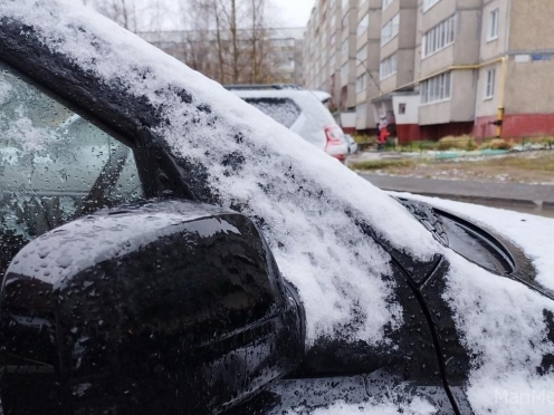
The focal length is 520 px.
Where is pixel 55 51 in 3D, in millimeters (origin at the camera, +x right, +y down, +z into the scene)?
(-420, -295, 959)

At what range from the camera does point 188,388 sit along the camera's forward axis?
663 mm

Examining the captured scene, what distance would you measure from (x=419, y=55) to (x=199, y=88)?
38648 millimetres

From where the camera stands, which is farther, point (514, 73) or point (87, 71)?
point (514, 73)

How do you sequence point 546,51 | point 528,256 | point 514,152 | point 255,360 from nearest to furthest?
point 255,360 → point 528,256 → point 514,152 → point 546,51

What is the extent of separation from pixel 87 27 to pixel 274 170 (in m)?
0.47

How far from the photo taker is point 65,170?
40.9 inches

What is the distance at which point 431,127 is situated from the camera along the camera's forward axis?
33448 millimetres

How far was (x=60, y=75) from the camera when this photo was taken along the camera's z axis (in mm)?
951

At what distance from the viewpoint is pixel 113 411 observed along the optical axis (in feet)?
2.05

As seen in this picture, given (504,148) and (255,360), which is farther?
(504,148)

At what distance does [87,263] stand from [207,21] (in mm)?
30643

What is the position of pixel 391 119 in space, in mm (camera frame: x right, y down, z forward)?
(8956, -6880, 41008)

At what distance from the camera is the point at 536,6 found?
24.1m

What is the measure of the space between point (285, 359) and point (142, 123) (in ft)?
1.64

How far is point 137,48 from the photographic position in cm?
103

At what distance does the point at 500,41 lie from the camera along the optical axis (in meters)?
25.2

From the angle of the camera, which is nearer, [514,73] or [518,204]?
[518,204]

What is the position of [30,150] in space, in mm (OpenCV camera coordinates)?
(-494, -115, 1015)

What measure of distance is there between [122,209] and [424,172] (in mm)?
15775

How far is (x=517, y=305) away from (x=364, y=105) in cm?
4934

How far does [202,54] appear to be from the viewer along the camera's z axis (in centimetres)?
3051

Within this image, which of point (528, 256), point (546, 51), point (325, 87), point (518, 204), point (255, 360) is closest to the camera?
point (255, 360)
